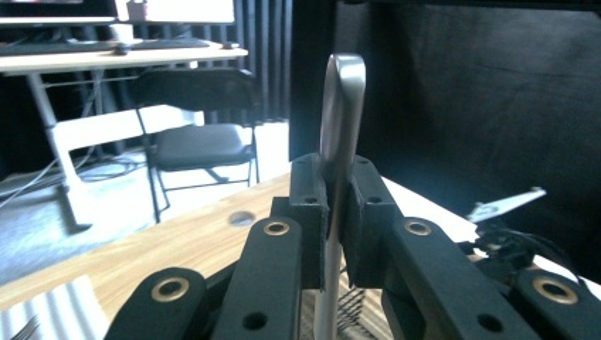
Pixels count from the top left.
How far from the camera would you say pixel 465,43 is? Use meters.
1.152
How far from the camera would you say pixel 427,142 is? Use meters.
1.378
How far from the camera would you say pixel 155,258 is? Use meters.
0.484
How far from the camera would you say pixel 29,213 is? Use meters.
1.532
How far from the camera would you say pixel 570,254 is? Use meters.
1.049
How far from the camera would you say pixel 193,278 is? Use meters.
0.059
